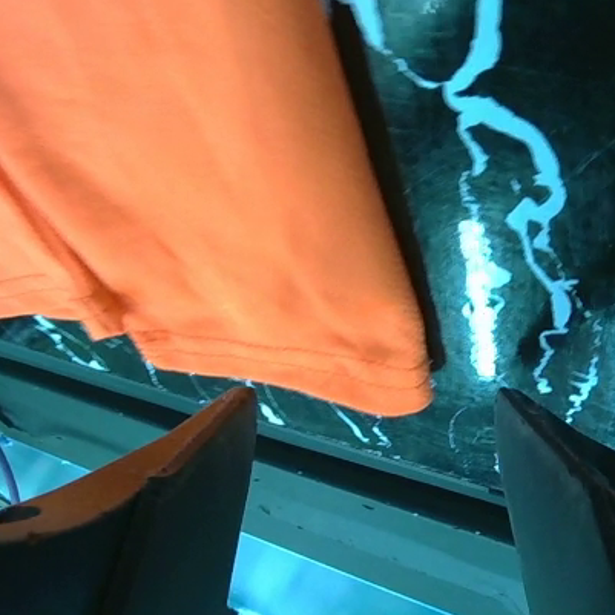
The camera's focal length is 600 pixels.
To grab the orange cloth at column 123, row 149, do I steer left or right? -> left
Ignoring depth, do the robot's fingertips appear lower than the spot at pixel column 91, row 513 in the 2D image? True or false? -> false
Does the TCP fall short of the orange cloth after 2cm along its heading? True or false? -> true
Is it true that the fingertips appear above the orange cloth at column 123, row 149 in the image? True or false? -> false
